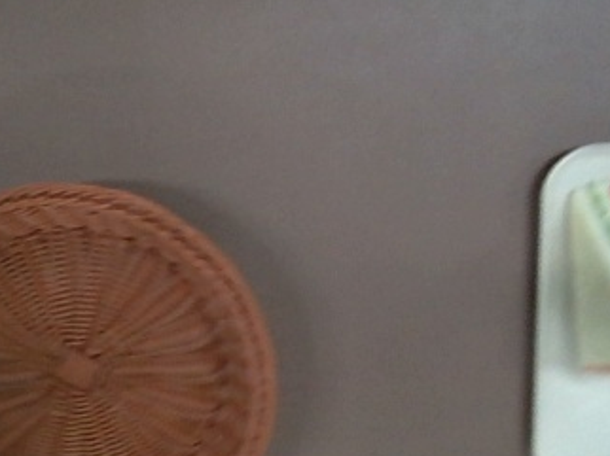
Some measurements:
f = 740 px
What is the distance between the camera and the reddish-brown wicker basket seen at x=74, y=369? [meters]
Answer:
0.538
How much is the distance from the surface at x=510, y=443 to the reddish-brown wicker basket seen at x=74, y=369? [meters]
Answer:
0.346
What's the distance to the surface at x=510, y=443 from the camera position? [meters]
Answer:
0.596
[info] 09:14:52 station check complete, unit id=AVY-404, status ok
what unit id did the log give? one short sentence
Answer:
the unit id is AVY-404.
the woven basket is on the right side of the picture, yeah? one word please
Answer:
left
How far away from the viewer does the surface at x=408, y=21 sit? [meters]
Answer:
0.530
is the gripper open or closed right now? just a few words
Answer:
can't tell, gripper not visible
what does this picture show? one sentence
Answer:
a round reddish-brown wicker basket sits at the lower left of a plain grey-brown surface, with part of a white tray holding something pale green at the right edge.
